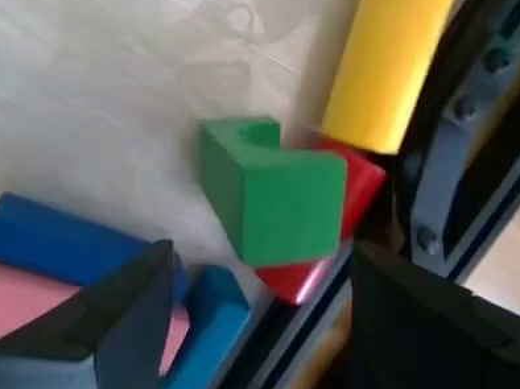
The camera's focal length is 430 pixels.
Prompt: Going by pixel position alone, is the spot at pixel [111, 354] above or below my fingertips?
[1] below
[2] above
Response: [1] below

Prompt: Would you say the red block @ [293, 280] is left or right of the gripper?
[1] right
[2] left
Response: [1] right

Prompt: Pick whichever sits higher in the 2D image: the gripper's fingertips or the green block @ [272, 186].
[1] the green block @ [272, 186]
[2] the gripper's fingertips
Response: [1] the green block @ [272, 186]

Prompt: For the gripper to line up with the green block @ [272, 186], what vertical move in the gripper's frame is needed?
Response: 0.4 in up

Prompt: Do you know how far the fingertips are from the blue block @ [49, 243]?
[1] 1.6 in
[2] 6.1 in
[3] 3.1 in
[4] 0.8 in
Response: [3] 3.1 in

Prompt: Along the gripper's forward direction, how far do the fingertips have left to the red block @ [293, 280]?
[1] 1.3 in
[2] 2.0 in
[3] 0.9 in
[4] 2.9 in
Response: [2] 2.0 in

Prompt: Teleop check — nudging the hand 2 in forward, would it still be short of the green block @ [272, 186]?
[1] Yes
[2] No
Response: [2] No

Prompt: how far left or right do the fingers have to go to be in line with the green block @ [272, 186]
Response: 0.1 in to the right

